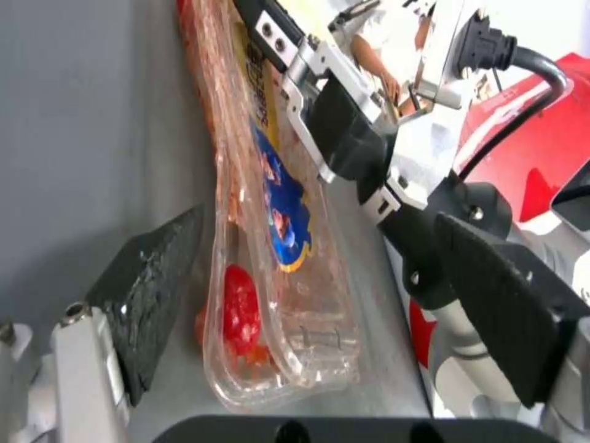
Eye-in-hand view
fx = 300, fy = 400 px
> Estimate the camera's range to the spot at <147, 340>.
It's about 8.9 cm away.
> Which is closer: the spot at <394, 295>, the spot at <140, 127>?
That would be the spot at <140, 127>.
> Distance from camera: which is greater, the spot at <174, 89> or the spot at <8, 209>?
That would be the spot at <174, 89>.
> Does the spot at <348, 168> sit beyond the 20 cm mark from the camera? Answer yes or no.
no
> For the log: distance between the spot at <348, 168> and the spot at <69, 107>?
Best guess: 11.9 cm.
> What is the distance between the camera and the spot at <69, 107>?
That's 11.0 cm.
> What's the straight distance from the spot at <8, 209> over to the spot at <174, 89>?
The distance is about 9.4 cm.
